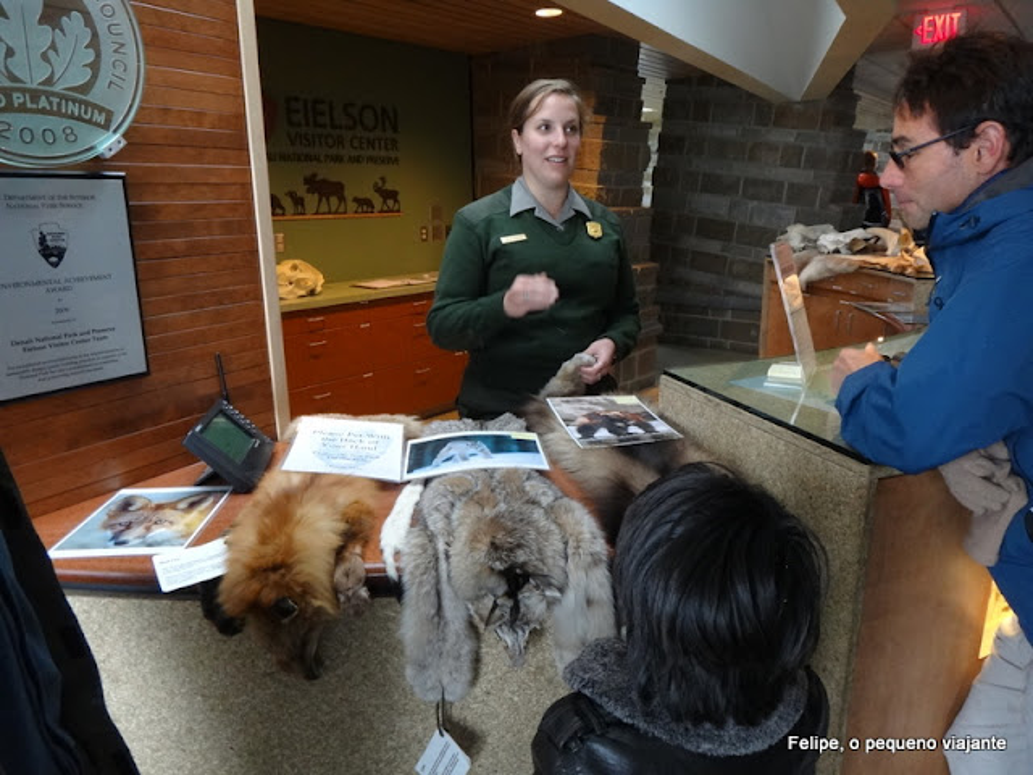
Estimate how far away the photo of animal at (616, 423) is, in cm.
149.9
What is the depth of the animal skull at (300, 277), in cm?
419.5
